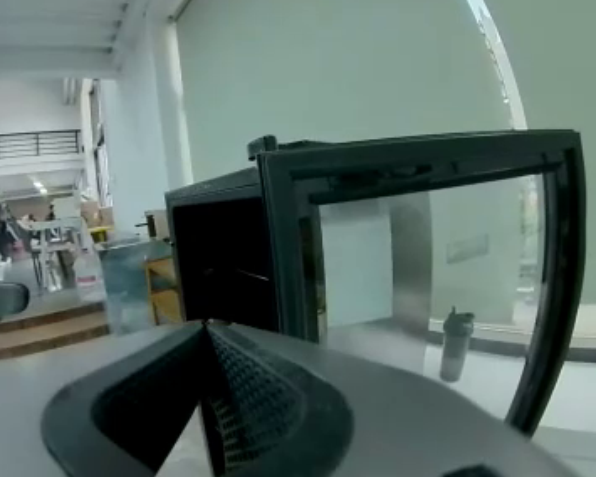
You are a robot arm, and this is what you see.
I'd like the distance from the camera to the surface at (407, 155). In cm, please. 19 centimetres
Depth comparison between the surface at (96, 51) and the surface at (378, 214): which is farther? the surface at (96, 51)
the camera and the surface at (150, 188) less than 400 centimetres apart? yes
